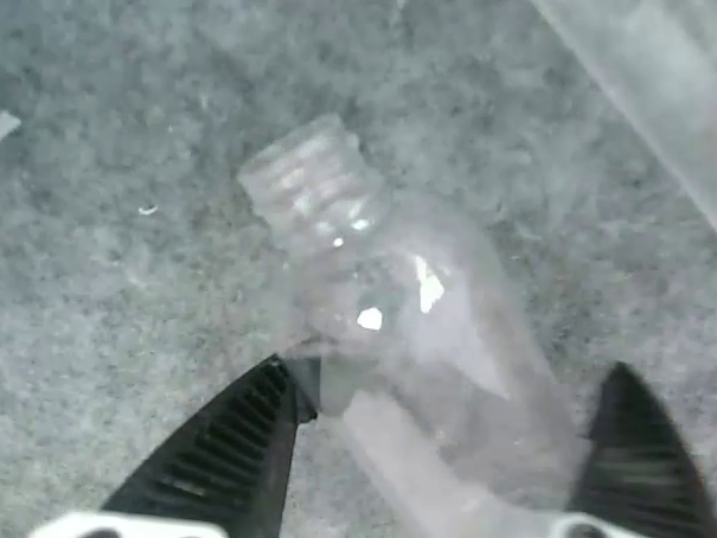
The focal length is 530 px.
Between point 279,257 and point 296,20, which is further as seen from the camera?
point 279,257

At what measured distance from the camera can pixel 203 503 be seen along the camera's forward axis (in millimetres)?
84

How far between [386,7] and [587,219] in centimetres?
6.3

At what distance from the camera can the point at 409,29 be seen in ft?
0.340

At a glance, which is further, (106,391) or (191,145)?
(106,391)

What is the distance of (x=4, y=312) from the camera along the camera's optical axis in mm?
127

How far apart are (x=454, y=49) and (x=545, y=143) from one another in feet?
0.092

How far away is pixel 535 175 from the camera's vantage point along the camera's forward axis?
0.382 feet

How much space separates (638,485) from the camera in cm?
8.3

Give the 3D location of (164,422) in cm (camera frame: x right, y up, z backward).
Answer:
(-4.9, -3.9, -13.8)

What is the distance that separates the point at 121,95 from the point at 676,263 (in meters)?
0.127

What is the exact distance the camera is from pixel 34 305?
126 mm

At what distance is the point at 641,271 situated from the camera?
4.85 inches

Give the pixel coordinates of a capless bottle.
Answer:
[434, 307]

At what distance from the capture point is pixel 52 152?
11.3 cm

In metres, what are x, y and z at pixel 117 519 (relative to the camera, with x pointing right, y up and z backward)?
(-0.033, -0.035, -0.075)

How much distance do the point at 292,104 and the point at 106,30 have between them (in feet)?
0.123

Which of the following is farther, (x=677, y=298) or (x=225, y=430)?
(x=677, y=298)
